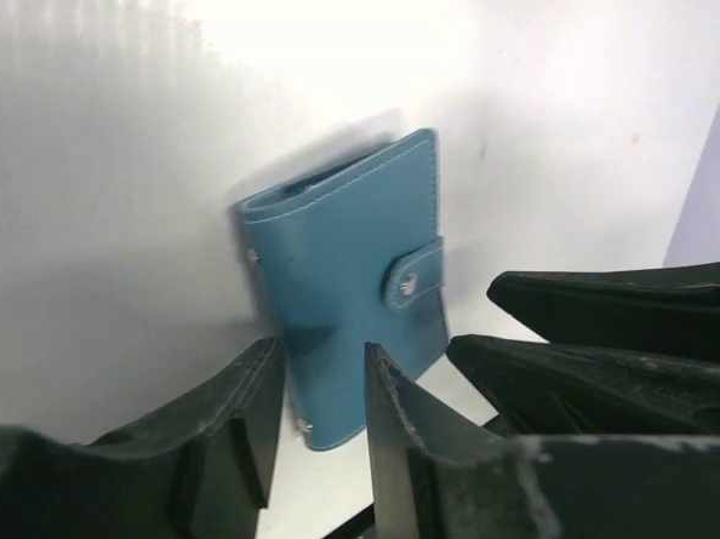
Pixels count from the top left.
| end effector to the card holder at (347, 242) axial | 3 cm |
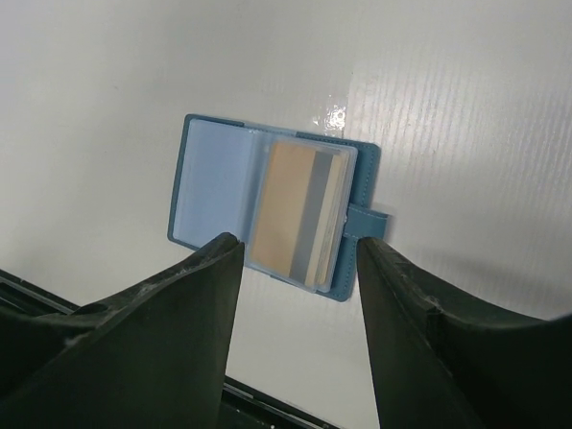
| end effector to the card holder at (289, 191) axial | 8 cm |
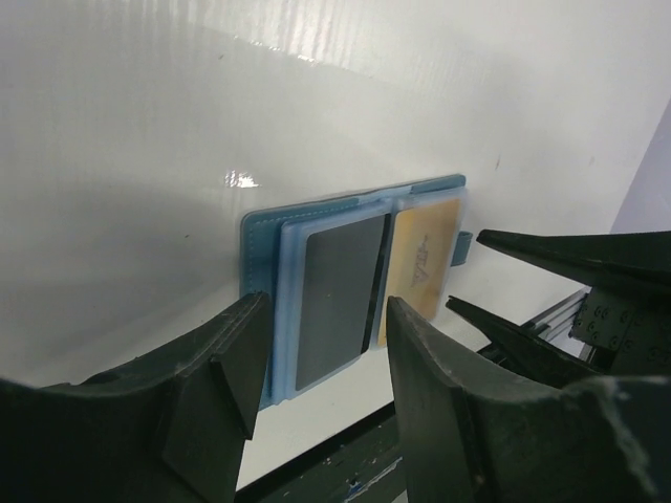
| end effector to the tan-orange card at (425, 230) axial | 8 cm |
